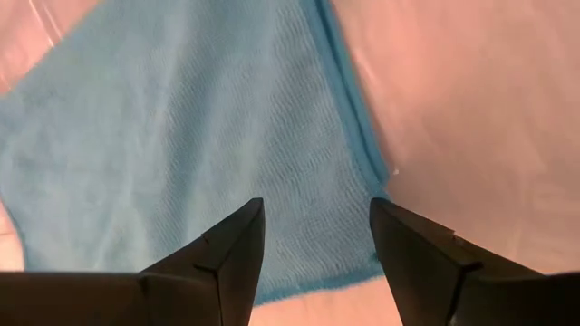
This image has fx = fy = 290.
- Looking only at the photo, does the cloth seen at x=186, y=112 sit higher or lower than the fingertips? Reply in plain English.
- In the photo, the cloth seen at x=186, y=112 appears higher than the fingertips.
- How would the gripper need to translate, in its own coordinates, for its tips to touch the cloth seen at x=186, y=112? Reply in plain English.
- That's 0.074 metres left, 0.026 metres up and 0.079 metres forward.
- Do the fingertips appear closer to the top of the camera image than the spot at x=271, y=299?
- Yes.
